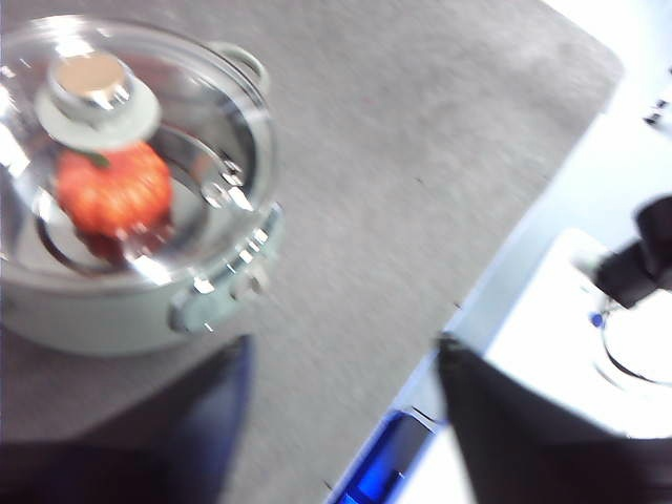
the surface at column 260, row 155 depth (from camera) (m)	0.377
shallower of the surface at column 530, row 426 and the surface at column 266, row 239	surface at column 530, row 426
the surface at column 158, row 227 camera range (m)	0.414
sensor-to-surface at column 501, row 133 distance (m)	0.637
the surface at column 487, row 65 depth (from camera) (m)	0.700
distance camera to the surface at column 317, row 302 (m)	0.466
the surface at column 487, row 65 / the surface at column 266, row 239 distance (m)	0.502
